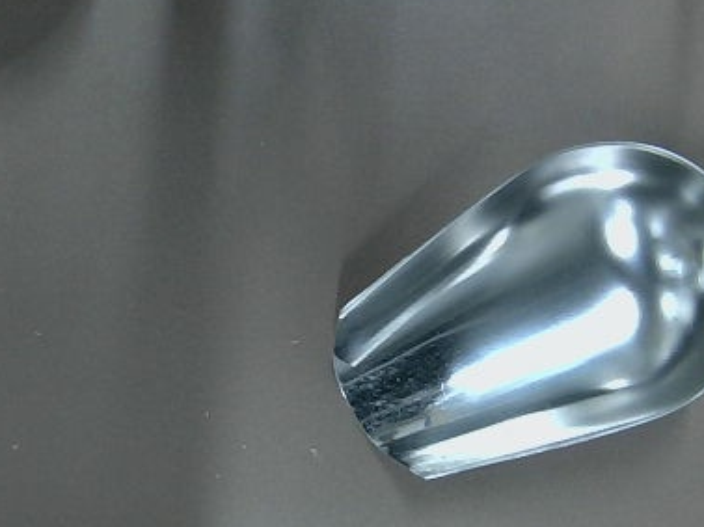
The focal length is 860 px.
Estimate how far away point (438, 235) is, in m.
0.304
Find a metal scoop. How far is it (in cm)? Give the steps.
Location: (585, 300)
Endpoints: (591, 145), (667, 412)
Apparent size = √((667 − 591)² + (412 − 145)²) = 278 px
Physical size ≈ 9.6 cm
Depth = focal length × physical size ÷ apparent size = 860 × 9.6 ÷ 278 = 29.7 cm
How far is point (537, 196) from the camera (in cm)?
29.9
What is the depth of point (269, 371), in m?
0.331
